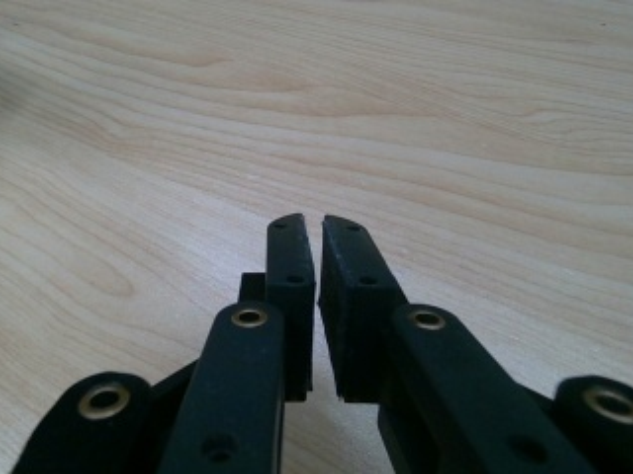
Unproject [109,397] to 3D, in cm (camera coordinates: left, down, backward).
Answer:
(2.9, 2.3, -5.8)

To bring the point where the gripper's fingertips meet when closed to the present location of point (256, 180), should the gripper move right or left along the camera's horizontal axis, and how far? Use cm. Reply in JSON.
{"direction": "left", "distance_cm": 2.3}

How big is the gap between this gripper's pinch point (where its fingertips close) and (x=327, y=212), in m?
0.05

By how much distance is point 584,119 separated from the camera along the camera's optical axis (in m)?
0.20

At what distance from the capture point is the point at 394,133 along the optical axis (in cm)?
19.3

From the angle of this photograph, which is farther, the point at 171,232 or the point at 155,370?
the point at 171,232

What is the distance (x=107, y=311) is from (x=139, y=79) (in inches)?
5.20

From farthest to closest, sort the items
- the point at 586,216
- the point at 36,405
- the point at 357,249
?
the point at 586,216 > the point at 36,405 > the point at 357,249

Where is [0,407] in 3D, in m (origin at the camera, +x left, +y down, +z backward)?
(0.091, 0.050, -0.116)

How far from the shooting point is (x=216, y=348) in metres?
0.06

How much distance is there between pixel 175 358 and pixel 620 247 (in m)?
0.16

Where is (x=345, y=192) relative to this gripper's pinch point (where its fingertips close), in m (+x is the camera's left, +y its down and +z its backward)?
(-0.012, -0.024, -0.058)

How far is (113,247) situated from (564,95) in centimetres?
21.3

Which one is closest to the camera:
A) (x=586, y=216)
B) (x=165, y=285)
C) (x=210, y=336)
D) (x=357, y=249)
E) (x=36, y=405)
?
(x=210, y=336)

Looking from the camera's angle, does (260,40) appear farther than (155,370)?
Yes

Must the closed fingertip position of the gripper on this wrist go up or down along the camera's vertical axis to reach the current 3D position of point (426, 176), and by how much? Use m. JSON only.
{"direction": "up", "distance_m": 0.031}

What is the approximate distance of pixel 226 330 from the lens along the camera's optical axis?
0.07m

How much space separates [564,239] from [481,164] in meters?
0.04

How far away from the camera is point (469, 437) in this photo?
0.05 metres

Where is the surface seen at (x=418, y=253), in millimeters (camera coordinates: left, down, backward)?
(-35, 6, -154)

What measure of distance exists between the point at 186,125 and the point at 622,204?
0.18m

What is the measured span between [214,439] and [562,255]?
0.480ft

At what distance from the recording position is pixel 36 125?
7.48 inches

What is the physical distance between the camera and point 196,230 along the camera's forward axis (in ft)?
0.52

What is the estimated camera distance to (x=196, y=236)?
0.15 metres

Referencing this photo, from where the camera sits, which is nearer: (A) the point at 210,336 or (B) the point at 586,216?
(A) the point at 210,336

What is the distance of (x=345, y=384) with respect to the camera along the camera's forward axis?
0.266 feet
